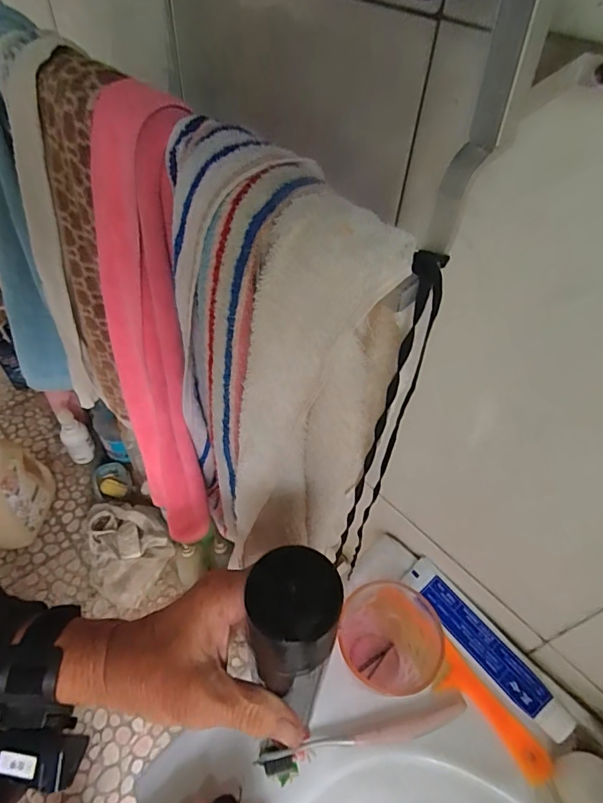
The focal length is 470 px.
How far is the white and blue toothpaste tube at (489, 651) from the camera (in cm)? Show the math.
Edge pixels: (411, 568), (568, 737)
Actual size across the view ≈ 22.3 cm
Size in pixels = √((568 - 411)² + (737 - 568)²) = 231 px
Depth = focal length × actual size / size in pixels = 470 × 22.3 / 231 = 45.4 cm
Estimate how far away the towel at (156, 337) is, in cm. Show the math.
Edge pixels: (144, 83), (171, 536)
Actual size across the view ≈ 37.6 cm
Size in pixels = √((171 - 144)² + (536 - 83)²) = 454 px
Depth = focal length × actual size / size in pixels = 470 × 37.6 / 454 = 38.9 cm
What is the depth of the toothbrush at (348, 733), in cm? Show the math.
Edge pixels: (254, 763), (466, 703)
Actual size across the view ≈ 18.7 cm
Size in pixels = √((466 - 254)² + (763 - 703)²) = 220 px
Depth = focal length × actual size / size in pixels = 470 × 18.7 / 220 = 40.0 cm
